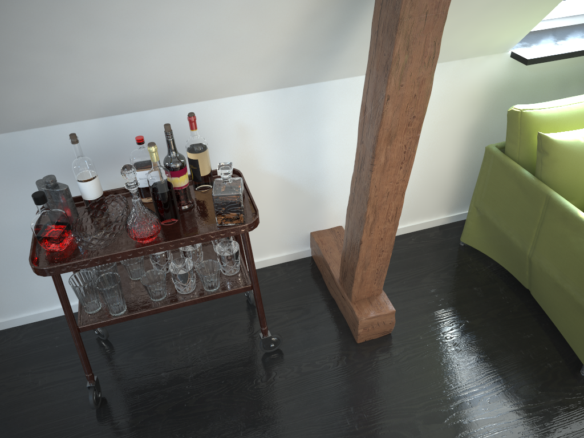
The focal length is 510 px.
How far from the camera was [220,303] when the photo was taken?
2439 millimetres

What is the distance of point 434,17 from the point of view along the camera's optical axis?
4.35 ft

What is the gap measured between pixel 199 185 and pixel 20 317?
1164 mm

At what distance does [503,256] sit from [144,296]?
1.69 m

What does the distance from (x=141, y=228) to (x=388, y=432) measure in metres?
1.17

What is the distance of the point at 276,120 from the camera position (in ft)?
7.11

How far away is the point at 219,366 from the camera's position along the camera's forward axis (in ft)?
7.05

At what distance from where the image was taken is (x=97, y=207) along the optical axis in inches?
69.6

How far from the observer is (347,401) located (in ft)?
6.55

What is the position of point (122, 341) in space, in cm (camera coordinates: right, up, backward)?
(-76, -55, -227)

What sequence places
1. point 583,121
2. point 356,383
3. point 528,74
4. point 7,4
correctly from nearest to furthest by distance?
1. point 7,4
2. point 356,383
3. point 583,121
4. point 528,74

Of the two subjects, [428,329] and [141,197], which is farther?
[428,329]

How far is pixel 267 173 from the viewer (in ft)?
7.57

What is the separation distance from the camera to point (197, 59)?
171 cm

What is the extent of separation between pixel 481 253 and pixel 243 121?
1.43 m

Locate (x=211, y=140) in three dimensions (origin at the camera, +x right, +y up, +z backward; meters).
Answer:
(-0.34, 0.33, -2.13)

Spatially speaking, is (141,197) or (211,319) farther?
(211,319)

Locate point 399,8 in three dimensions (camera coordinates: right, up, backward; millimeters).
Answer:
(272, 532, -1281)

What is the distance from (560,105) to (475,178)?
24.6 inches

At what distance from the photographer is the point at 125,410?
2.00 metres

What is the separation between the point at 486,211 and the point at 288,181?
3.18 feet

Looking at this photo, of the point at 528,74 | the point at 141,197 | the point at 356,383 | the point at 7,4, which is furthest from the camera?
the point at 528,74

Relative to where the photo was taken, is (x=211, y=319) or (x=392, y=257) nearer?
(x=211, y=319)
